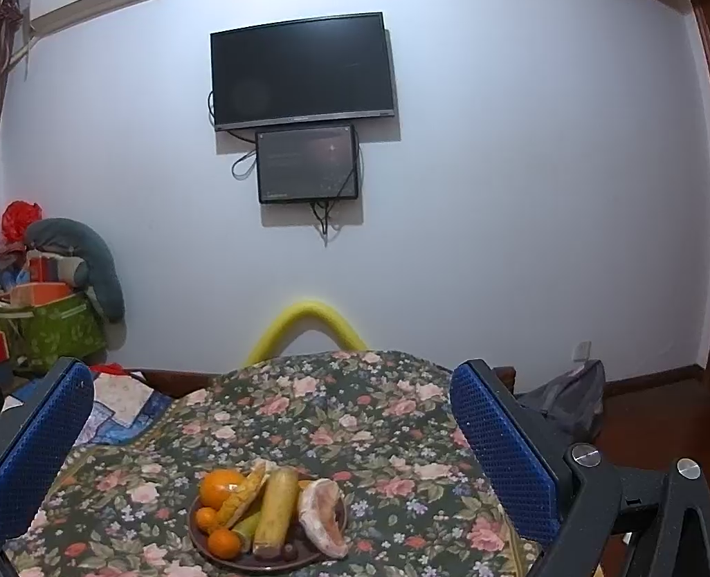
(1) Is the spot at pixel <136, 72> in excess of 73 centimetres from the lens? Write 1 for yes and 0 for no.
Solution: 1
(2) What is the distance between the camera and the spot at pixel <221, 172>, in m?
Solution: About 1.680 metres
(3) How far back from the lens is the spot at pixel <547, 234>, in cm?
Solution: About 168.9 centimetres
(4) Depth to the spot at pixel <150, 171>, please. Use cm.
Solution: About 168.5 centimetres
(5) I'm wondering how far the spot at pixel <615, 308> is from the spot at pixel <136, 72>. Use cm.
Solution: About 247.9 centimetres
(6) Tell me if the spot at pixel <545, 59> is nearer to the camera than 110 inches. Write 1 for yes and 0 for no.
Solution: 1
